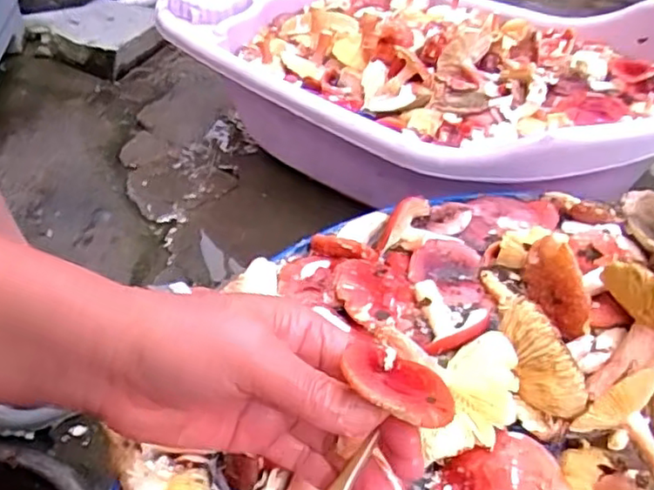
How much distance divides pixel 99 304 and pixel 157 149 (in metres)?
0.821

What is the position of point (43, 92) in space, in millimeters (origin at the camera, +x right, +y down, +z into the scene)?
(-523, -281, 1182)

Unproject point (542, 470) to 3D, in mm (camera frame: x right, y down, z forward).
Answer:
(130, 136, 386)

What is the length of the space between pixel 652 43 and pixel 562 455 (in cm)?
67.9

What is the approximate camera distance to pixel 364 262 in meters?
0.533

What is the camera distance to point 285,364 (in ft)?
0.899

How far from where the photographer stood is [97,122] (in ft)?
3.683

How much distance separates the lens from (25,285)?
281 millimetres

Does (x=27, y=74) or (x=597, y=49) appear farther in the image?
(x=27, y=74)

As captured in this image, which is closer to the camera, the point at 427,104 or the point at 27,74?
the point at 427,104

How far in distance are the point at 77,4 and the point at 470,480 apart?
1344 mm

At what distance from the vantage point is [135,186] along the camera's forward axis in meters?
0.981

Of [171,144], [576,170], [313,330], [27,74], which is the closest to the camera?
[313,330]

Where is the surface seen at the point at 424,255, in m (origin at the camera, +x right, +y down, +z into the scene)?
(0.083, 0.009, 0.540)

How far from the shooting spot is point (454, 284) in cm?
51.4

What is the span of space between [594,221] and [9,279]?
45.9 centimetres

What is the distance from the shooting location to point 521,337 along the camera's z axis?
42.5cm

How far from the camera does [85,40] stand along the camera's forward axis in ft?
3.969

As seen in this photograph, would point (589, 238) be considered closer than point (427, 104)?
Yes

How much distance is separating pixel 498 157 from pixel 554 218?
97 mm

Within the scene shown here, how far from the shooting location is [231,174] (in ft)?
3.255

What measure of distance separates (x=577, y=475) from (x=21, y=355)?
32.2 cm

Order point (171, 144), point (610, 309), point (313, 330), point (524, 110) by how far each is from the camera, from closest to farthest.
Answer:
1. point (313, 330)
2. point (610, 309)
3. point (524, 110)
4. point (171, 144)
